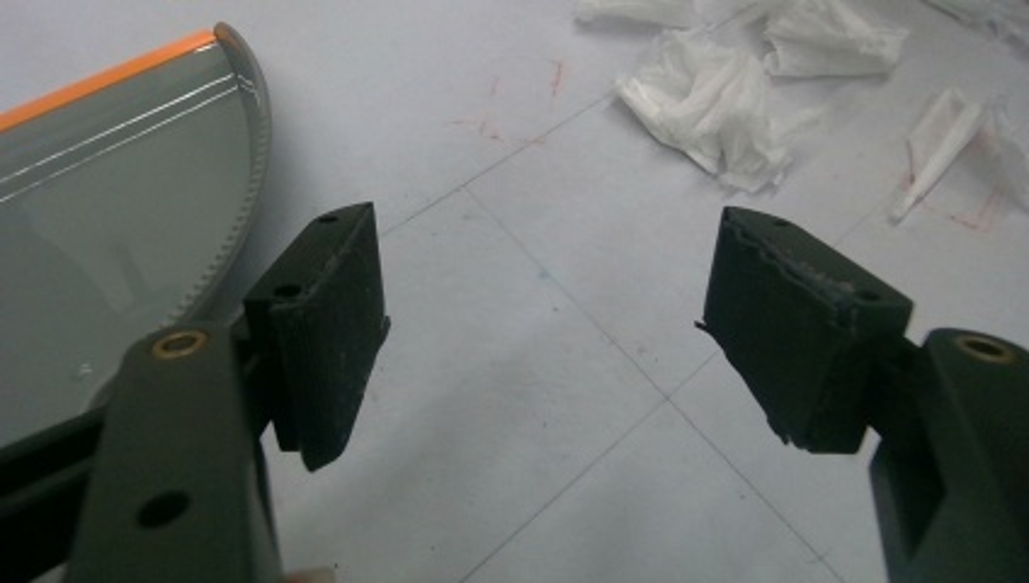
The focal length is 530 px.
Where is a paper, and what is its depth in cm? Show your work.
Pixel: (826, 42)
Edge pixels: (770, 38), (904, 38)
Apparent size = 904 - 770 = 134 px
Actual size ≈ 4.6 cm
Depth = focal length · actual size / apparent size = 530 · 4.6 / 134 = 18.2 cm
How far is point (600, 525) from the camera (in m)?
0.126
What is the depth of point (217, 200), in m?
0.171
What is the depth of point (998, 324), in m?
0.148
